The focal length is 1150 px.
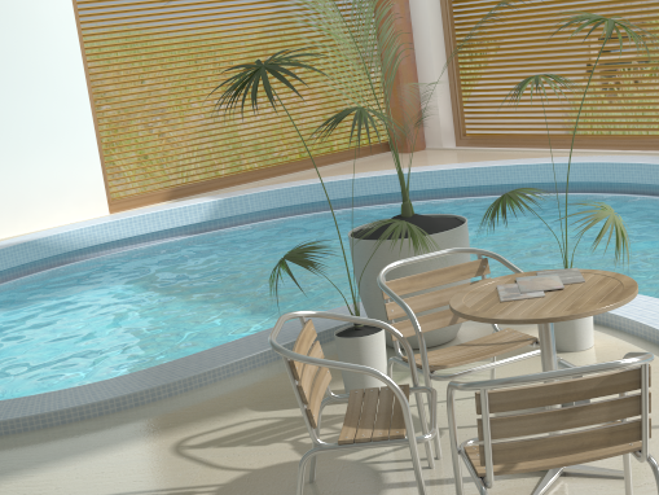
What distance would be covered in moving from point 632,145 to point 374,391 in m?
8.57

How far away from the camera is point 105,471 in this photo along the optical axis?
5.09 meters

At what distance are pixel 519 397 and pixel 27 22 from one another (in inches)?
378

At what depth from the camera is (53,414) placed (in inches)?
228

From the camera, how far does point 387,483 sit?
14.8 feet

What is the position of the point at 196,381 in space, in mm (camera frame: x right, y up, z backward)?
(-698, -704, -6072)

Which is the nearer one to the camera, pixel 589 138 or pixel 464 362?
pixel 464 362

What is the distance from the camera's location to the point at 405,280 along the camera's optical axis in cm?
499

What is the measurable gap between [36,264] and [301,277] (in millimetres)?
3193

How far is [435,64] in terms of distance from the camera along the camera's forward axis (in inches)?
562

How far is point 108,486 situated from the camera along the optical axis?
4.90 meters

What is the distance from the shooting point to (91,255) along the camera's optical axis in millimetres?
11741

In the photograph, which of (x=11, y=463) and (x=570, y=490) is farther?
(x=11, y=463)

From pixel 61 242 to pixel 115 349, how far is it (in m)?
3.58

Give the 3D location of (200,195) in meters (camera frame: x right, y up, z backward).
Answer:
(-1.47, 0.60, -13.18)

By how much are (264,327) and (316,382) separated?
385 cm

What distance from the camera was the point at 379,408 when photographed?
4324 mm

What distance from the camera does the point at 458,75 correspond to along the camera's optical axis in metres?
14.4

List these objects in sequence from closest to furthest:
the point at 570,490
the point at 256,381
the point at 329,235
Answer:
the point at 570,490, the point at 256,381, the point at 329,235

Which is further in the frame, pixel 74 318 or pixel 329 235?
pixel 329 235

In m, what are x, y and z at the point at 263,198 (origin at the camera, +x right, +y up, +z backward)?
(-0.71, 0.52, -12.41)

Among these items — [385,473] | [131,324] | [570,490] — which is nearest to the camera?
[570,490]

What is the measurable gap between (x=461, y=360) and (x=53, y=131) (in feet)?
27.2
